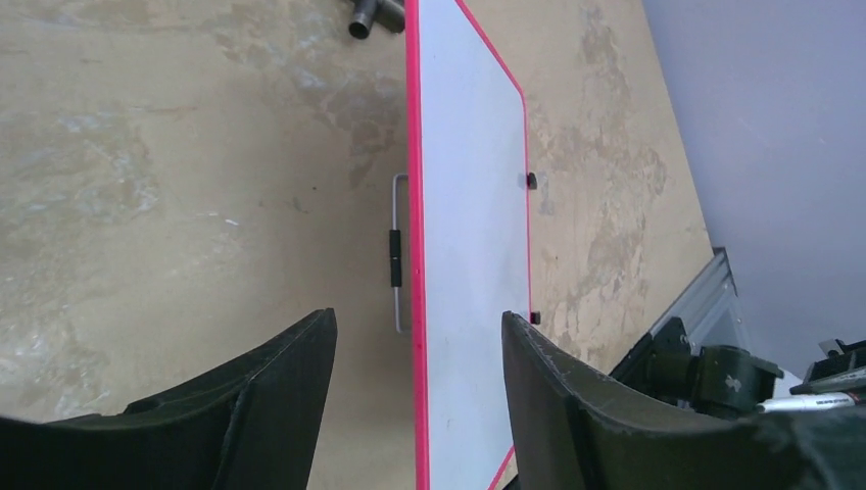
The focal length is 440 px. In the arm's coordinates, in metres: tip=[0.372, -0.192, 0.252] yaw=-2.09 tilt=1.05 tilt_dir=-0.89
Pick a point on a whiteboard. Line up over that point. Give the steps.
Whiteboard: pixel (464, 109)
Going straight down, the gripper lands at: (265, 303)
Error right in the image ≈ 0.091 m
Error up in the image ≈ 0.131 m
Image right, in the arm's axes = (cos(yaw), sin(yaw)) = (cos(-2.09), sin(-2.09)) = (-0.496, -0.868)
Image up, in the arm's axes = (-sin(yaw), cos(yaw)) = (0.868, -0.496)
Move = error right × image right + error up × image up = 0.091 × (-0.496, -0.868) + 0.131 × (0.868, -0.496) = (0.069, -0.144) m
Target = tip + move = (0.372, -0.192) + (0.069, -0.144) = (0.441, -0.336) m
Length of the move = √(0.069² + (-0.144)²) = 0.160 m
Lined up to begin with (within 0.02 m)? 0.160 ≥ 0.02, so no
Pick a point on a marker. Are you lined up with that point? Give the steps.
Marker: pixel (798, 400)
Going straight down, the gripper lands at: (265, 303)
Error right in the image ≈ 0.211 m
Error up in the image ≈ -0.045 m
Image right, in the arm's axes = (cos(yaw), sin(yaw)) = (cos(-2.09), sin(-2.09)) = (-0.496, -0.868)
Image up, in the arm's axes = (-sin(yaw), cos(yaw)) = (0.868, -0.496)
Move = error right × image right + error up × image up = 0.211 × (-0.496, -0.868) + (-0.045) × (0.868, -0.496) = (-0.144, -0.161) m
Target = tip + move = (0.372, -0.192) + (-0.144, -0.161) = (0.228, -0.353) m
Length of the move = √((-0.144)² + (-0.161)²) = 0.216 m
Lined up (within 0.02 m)? 0.216 ≥ 0.02, so no
